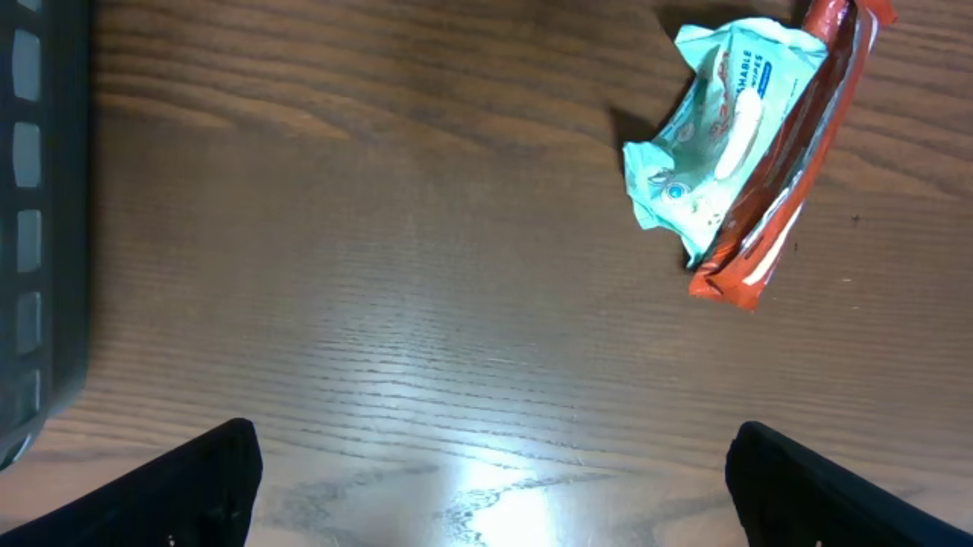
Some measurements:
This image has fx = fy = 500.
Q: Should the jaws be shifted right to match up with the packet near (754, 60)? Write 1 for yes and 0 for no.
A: 1
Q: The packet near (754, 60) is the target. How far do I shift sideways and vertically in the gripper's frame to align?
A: 4.8 inches to the right and 2.4 inches up
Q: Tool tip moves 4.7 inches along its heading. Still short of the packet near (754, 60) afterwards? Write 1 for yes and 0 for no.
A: 1
